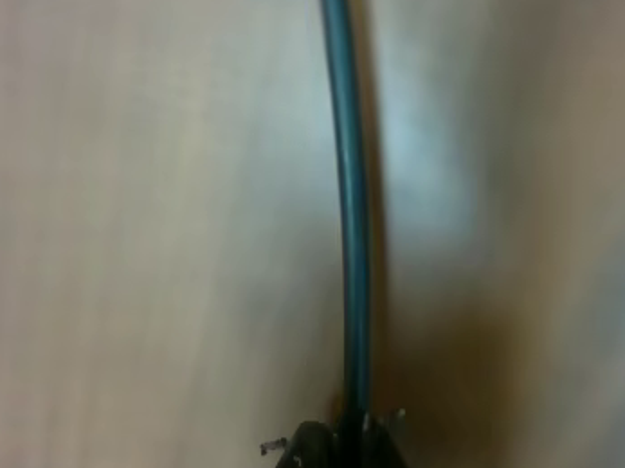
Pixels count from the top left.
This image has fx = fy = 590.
Of the spot at (38, 231) and the spot at (557, 47), the camera is closer to the spot at (557, 47).
The spot at (498, 137) is at a depth of 85 millimeters.
A straight line from the spot at (38, 231) to the spot at (498, 137) would be 91 millimeters long.
The depth of the spot at (402, 125) is 90 millimeters.
